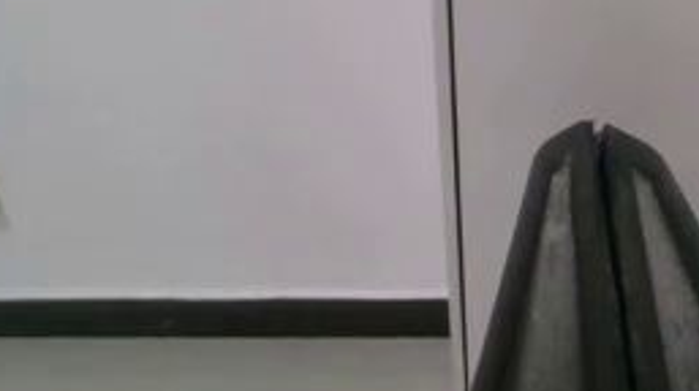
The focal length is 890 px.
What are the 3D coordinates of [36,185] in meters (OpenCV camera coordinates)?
(-0.324, -0.011, 1.032)

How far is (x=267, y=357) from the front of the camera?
44.74 inches

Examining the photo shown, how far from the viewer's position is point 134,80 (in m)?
0.916

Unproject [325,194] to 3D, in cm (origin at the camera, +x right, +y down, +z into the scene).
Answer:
(-2.2, -0.2, 99.2)

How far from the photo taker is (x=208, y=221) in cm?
103.9

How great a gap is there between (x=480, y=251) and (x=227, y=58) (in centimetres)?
36.8

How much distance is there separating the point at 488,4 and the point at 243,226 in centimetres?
59.6

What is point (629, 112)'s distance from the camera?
0.536 m

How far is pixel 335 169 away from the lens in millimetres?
965

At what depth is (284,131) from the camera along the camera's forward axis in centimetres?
93.8

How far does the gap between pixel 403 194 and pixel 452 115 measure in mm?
441

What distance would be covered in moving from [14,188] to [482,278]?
1.962 ft

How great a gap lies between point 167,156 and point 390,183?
0.231 meters

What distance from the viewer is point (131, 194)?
1.025 m

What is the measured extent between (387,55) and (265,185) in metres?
0.221

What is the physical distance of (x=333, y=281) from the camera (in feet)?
3.562

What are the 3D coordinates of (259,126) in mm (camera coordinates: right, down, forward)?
(-86, -70, 936)

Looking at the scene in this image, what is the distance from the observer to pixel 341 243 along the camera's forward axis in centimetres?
104.1
